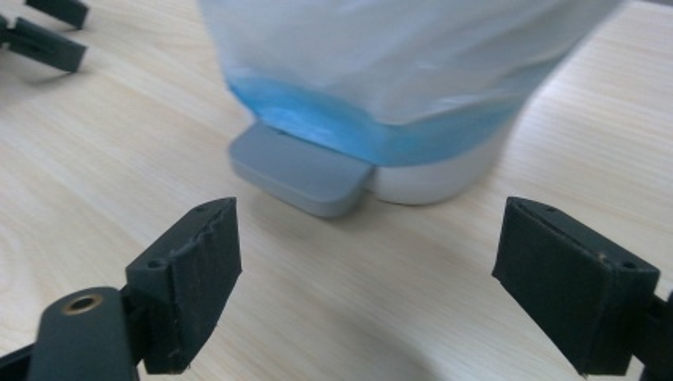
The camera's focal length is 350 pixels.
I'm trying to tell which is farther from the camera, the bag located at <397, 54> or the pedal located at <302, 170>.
pedal
